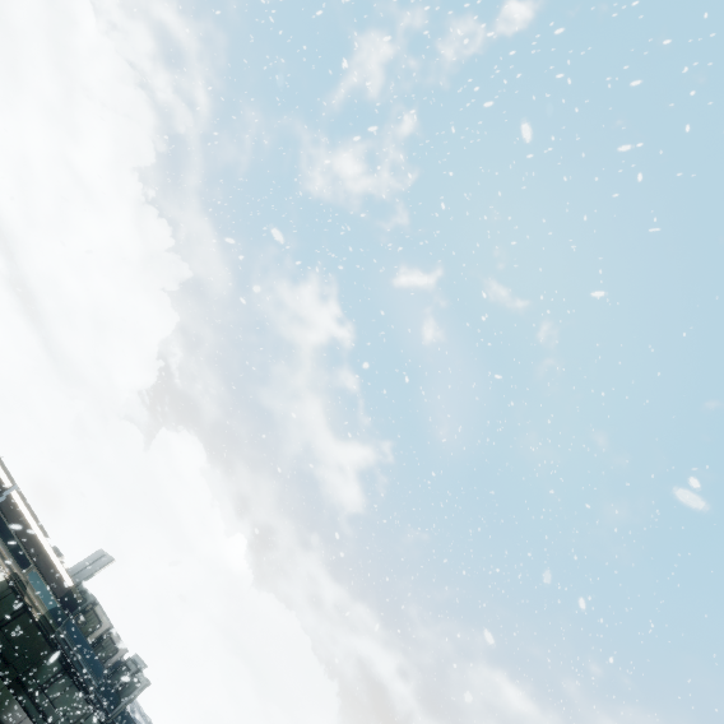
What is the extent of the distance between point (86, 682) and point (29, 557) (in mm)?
6388

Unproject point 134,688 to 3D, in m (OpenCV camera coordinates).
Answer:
(-11.93, 17.36, 21.04)

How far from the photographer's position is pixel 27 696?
57.8ft

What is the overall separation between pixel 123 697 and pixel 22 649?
6215 mm

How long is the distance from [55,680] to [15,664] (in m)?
1.89

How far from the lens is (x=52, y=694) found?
1820 centimetres

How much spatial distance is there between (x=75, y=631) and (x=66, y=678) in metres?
1.93

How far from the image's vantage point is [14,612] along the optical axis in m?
17.8

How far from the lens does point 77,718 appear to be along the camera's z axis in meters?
18.6

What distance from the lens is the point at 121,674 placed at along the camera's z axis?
73.5 feet

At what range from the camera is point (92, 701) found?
19.3 metres

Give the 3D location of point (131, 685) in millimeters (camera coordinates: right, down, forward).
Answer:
(-12248, 17417, 21373)

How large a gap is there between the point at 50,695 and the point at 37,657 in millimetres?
1909

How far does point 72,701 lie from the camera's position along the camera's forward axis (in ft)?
61.1

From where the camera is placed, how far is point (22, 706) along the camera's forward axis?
17.5 m

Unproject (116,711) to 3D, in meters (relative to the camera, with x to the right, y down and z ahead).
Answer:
(-12.23, 17.63, 19.96)

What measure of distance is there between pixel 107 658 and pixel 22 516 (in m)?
8.79

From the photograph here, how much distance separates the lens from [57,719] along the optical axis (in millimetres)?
18176
